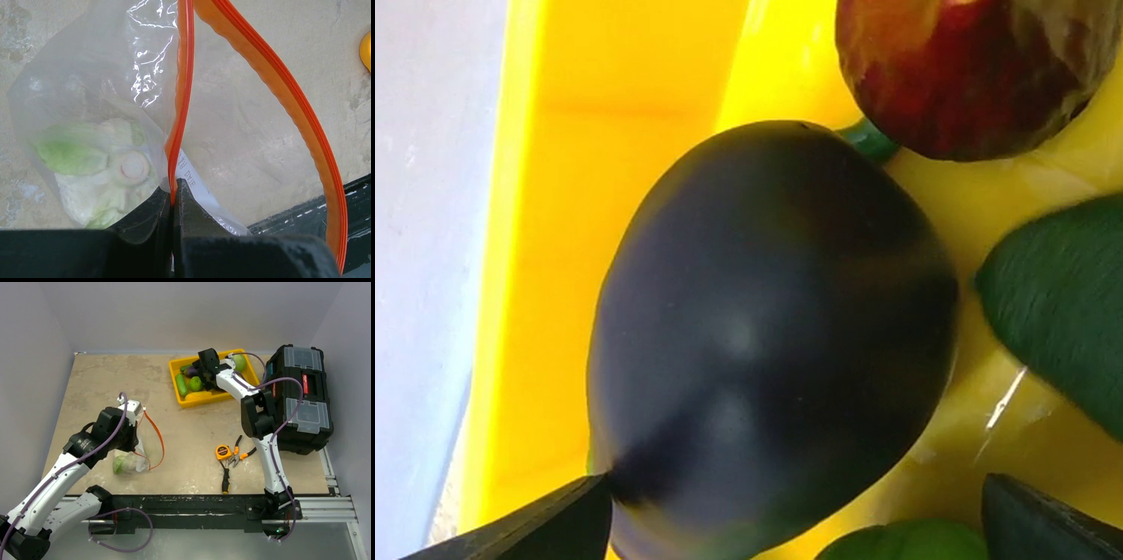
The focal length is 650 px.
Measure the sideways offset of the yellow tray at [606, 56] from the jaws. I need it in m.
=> Just about 0.043 metres to the left.
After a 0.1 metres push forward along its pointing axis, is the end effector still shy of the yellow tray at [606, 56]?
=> no
